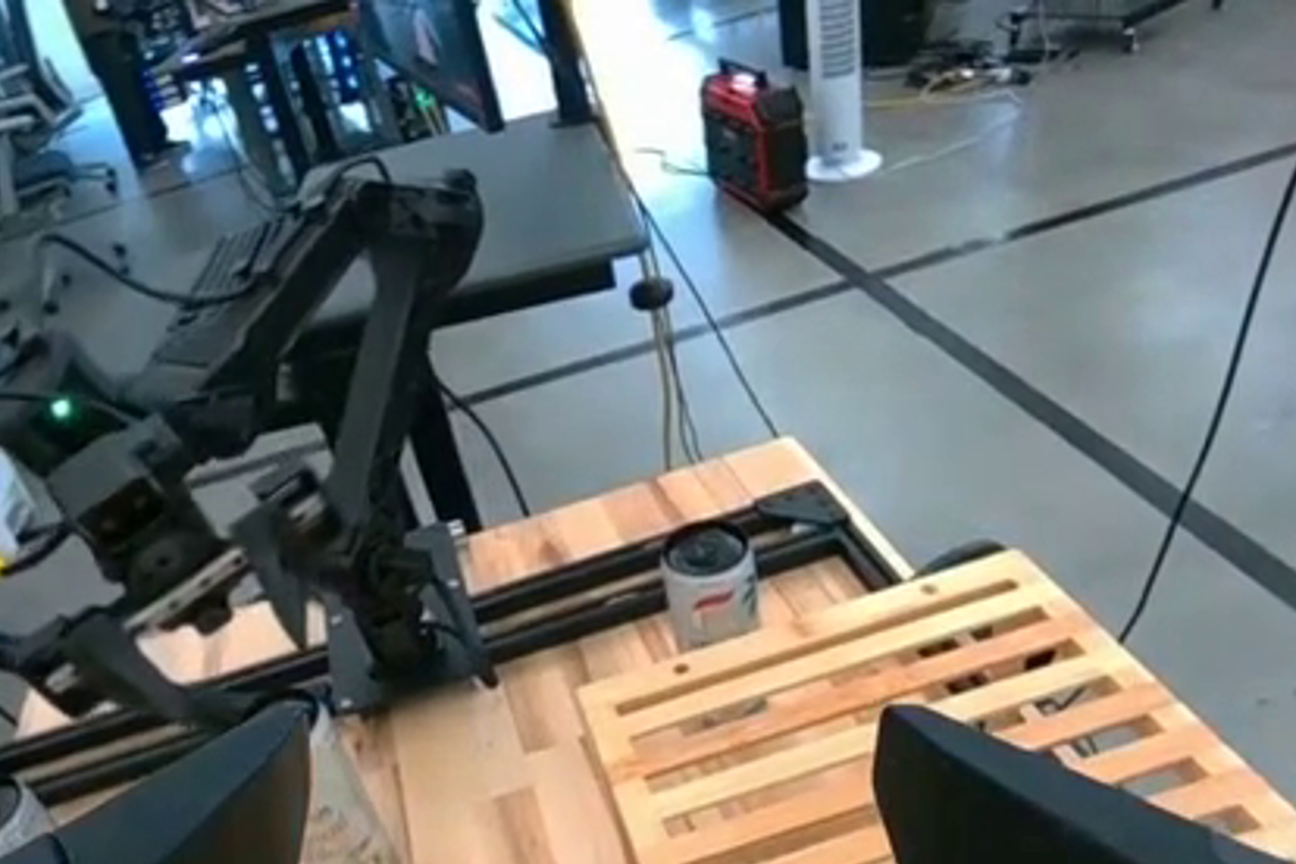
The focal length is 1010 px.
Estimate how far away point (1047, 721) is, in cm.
45.7
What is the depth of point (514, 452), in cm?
268.0
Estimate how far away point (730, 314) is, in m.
3.028
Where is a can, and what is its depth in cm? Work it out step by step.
Position in the image: (709, 552)
Edge pixels: (664, 593), (755, 570)
Span in the image = √((755 − 664)² + (593 − 570)²) = 94 px
Real span ≈ 5.7 cm
Distance = focal length × real span / span in the image = 1010 × 5.7 / 94 = 61.2 cm
